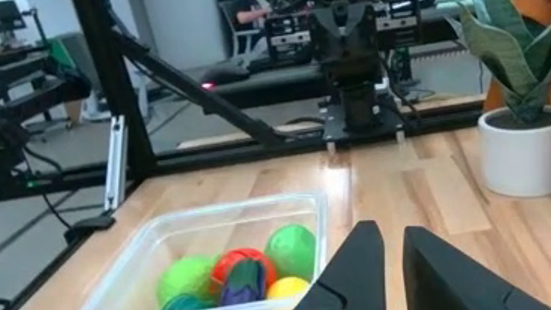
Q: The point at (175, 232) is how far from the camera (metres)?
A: It's about 0.467 metres away.
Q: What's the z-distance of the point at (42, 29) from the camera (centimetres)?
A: I'd estimate 427.1 centimetres.
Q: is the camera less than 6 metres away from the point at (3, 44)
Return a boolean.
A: True
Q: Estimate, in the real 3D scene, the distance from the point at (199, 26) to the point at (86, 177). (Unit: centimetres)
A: It comes to 449.9 centimetres.
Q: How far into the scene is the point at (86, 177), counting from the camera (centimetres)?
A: It's about 83.0 centimetres away.
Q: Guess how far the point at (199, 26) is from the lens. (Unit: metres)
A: The depth is 5.102 metres.
